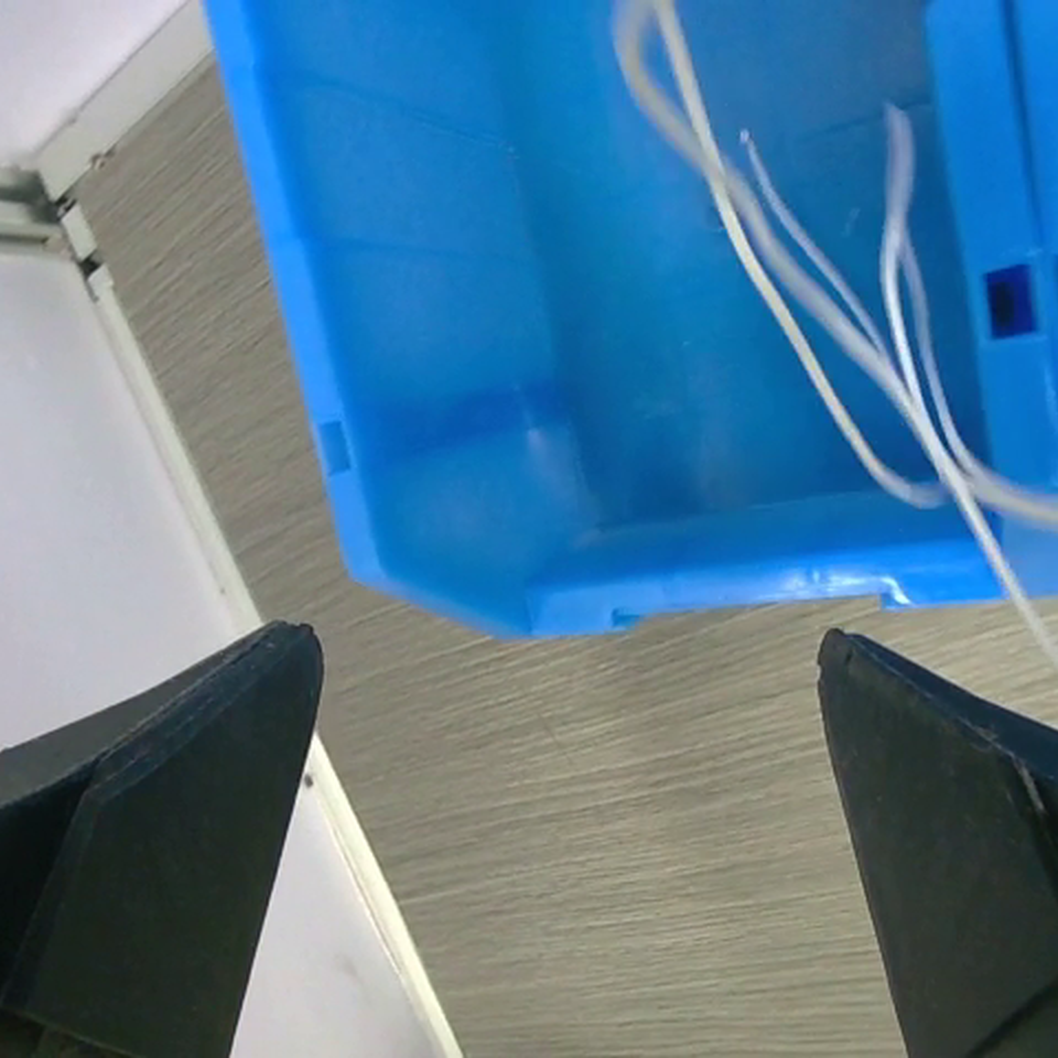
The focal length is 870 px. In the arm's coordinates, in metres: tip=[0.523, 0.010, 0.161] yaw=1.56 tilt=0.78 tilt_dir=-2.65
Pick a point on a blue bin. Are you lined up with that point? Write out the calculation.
Blue bin: at (574, 430)
Going straight down, the gripper lands at: (744, 521)
Offset right in the picture ~ -0.063 m
Offset up in the picture ~ 0.021 m
Picture right, in the arm's axes = (cos(yaw), sin(yaw)) = (cos(1.56), sin(1.56)) = (0.011, 1.000)
Picture up, in the arm's axes = (-sin(yaw), cos(yaw)) = (-1.000, 0.011)
Move = offset right * picture right + offset up * picture up = -0.063 * (0.011, 1.000) + 0.021 * (-1.000, 0.011) = (-0.022, -0.063) m
Target = tip + move = (0.523, 0.010) + (-0.022, -0.063) = (0.501, -0.053) m
Distance to move = sqrt((-0.022)**2 + (-0.063)**2) = 0.067 m
Lined up (within 0.02 m)? 0.067 >= 0.02, so no
